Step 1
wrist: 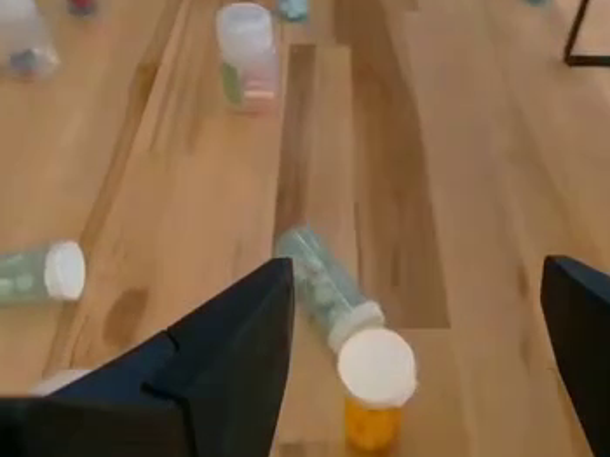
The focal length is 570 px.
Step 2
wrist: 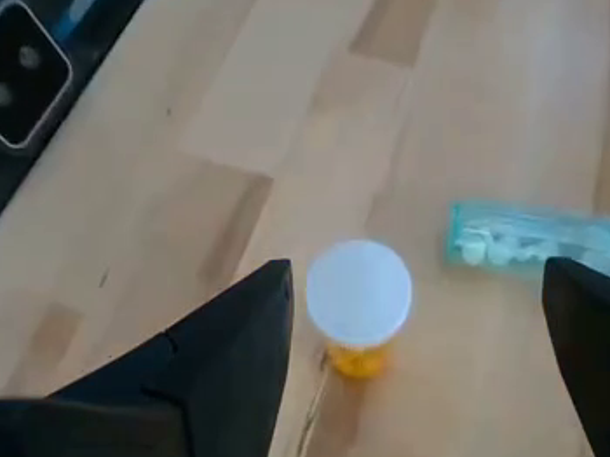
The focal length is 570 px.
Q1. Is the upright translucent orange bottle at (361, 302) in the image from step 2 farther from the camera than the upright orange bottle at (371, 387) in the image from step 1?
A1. no

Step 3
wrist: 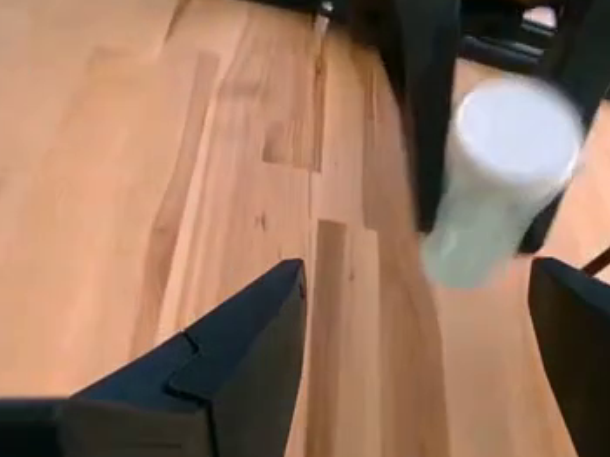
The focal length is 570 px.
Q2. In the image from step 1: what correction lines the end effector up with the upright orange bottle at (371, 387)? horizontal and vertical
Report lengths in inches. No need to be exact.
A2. left 0 / down 3

